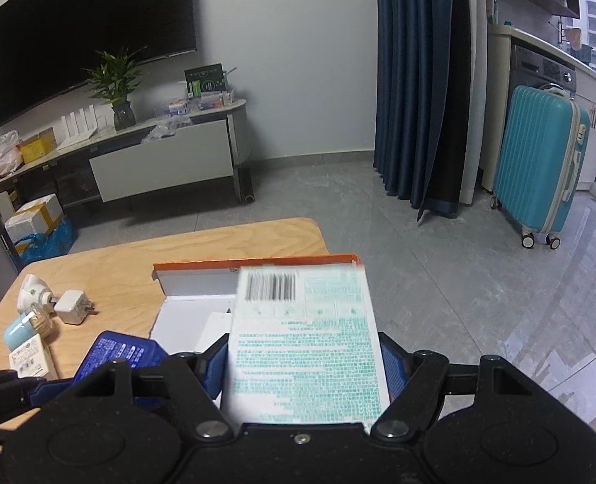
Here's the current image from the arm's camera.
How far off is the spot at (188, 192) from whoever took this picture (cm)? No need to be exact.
144 centimeters

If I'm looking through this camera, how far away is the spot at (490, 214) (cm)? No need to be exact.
114 centimeters

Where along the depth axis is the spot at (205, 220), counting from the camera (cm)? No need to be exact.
121 centimeters

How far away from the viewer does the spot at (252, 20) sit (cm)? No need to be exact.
113 centimeters

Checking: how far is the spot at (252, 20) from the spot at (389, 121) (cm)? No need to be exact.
77 centimeters

